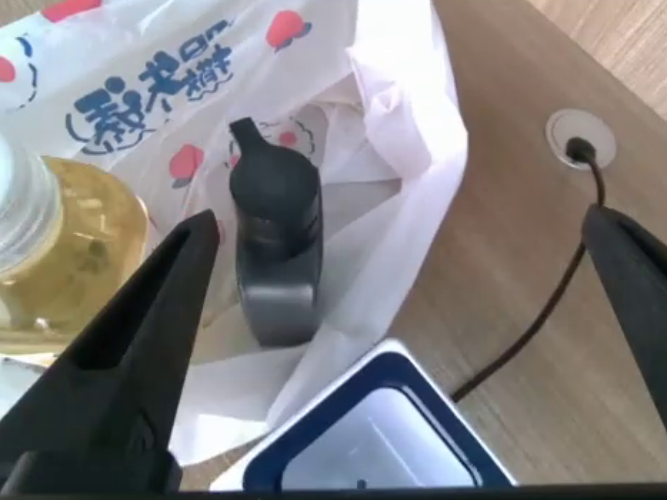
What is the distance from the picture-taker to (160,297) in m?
0.092

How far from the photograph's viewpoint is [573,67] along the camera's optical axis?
14.62 inches

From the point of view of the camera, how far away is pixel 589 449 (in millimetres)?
264

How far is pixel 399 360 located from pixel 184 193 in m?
0.165

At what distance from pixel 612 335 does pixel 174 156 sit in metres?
0.305

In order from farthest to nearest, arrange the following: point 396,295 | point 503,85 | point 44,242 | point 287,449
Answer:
1. point 503,85
2. point 396,295
3. point 287,449
4. point 44,242

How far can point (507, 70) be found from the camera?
38.8 centimetres

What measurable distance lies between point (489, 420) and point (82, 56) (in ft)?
0.911

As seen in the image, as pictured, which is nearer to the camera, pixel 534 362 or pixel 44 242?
pixel 44 242

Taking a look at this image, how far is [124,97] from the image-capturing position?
25.7 centimetres

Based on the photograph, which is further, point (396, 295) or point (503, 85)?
point (503, 85)

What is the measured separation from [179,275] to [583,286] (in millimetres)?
291

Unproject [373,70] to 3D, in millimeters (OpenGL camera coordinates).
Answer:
(24, 104, -266)

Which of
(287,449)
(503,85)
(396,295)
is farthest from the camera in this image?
(503,85)

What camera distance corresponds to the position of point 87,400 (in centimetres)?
7.2

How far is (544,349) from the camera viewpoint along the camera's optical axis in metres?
0.285

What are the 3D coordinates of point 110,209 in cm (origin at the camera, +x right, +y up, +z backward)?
(-7.2, 1.3, -15.4)

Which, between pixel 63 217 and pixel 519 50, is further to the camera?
pixel 519 50

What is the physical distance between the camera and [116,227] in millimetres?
155

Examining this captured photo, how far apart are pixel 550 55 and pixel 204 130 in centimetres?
29.3

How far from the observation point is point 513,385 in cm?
27.3

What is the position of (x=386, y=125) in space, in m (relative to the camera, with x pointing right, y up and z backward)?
(0.031, 0.073, -0.269)

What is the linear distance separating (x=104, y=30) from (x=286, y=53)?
113mm
